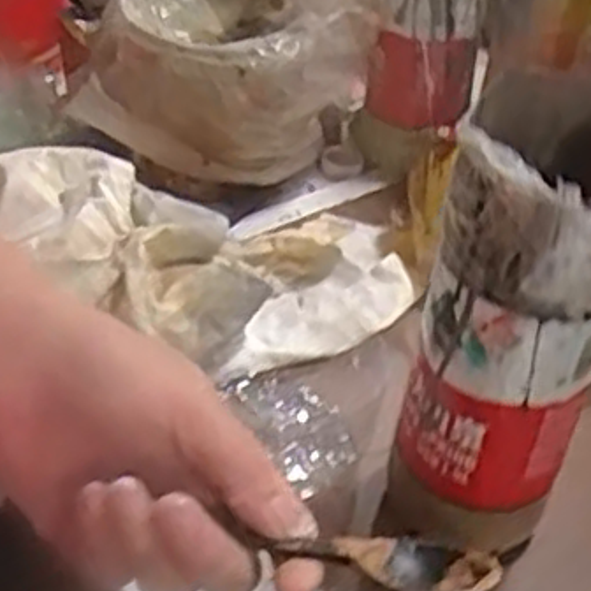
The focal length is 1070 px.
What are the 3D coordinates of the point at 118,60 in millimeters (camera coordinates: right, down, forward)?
(-119, -159, 732)

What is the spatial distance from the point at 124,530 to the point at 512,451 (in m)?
0.209

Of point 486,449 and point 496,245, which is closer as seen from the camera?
point 496,245

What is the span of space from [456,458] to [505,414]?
4.0 cm

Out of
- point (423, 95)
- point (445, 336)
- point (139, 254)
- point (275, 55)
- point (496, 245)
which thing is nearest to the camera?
point (496, 245)

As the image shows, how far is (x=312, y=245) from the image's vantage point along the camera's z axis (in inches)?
27.58

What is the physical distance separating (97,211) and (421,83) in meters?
0.281

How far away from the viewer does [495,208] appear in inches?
16.50

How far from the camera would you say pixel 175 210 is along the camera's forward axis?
2.159 ft

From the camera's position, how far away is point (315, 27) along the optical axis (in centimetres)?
74.1

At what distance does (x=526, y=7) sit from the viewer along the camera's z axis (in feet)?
2.428

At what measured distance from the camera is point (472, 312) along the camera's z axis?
0.456 m

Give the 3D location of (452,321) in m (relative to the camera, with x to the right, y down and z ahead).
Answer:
(0.070, 0.011, 0.469)

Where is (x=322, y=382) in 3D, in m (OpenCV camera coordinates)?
(0.016, 0.051, 0.626)

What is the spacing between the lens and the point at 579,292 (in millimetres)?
431

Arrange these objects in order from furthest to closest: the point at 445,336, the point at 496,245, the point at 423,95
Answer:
the point at 423,95
the point at 445,336
the point at 496,245

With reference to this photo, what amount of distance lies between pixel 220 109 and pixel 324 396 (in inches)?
8.81

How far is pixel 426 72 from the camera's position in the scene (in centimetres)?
79.7

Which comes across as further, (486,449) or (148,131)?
(148,131)

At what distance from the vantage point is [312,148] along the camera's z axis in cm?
83.0

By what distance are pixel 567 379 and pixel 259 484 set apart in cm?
17.3

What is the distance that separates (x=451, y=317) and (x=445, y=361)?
0.022m

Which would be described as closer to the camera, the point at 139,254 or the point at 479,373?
the point at 479,373
